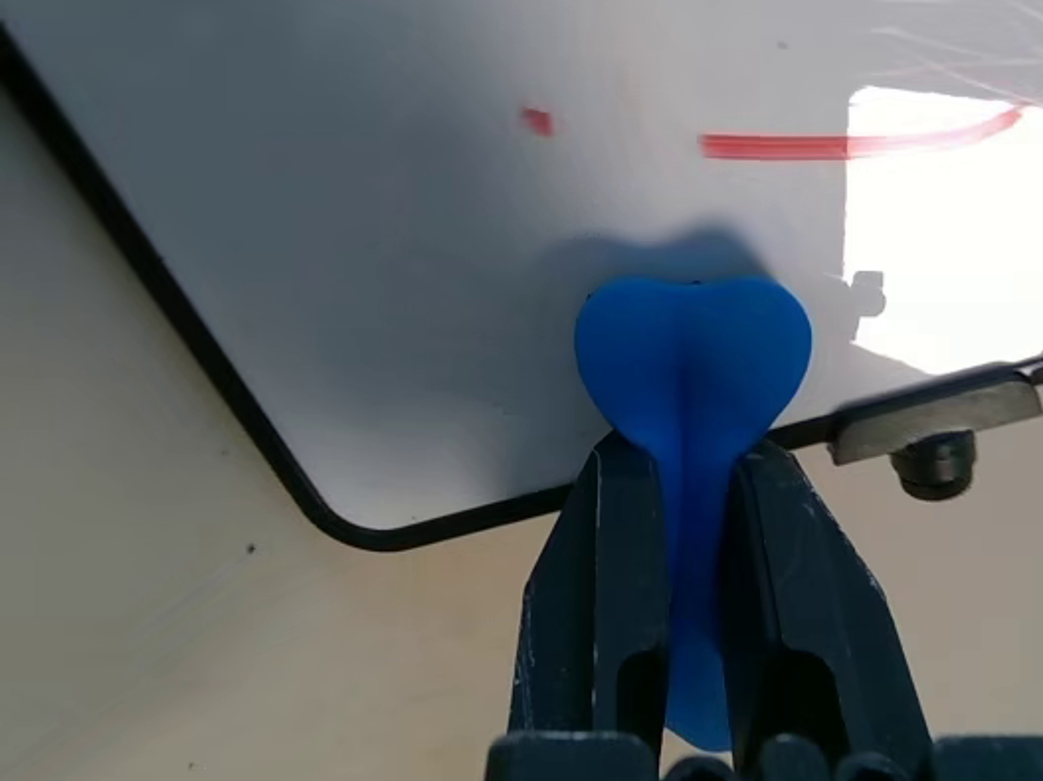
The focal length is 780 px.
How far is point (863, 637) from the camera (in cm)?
8.3
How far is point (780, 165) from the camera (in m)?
0.12
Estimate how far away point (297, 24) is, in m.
0.10
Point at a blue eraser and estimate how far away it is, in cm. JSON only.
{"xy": [693, 368], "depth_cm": 11.2}
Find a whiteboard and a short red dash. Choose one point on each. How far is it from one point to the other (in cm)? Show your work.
Whiteboard: pixel (388, 139), depth ~ 11.1 cm
Short red dash: pixel (719, 145), depth ~ 11.6 cm
Gap in the image plane ~ 4.8 cm
Depth gap = 11.6 - 11.1 = 0.5 cm
Total distance = sqrt(gap in the image plane**2 + depth gap**2) = sqrt(4.8**2 + 0.5**2) = 4.8 cm
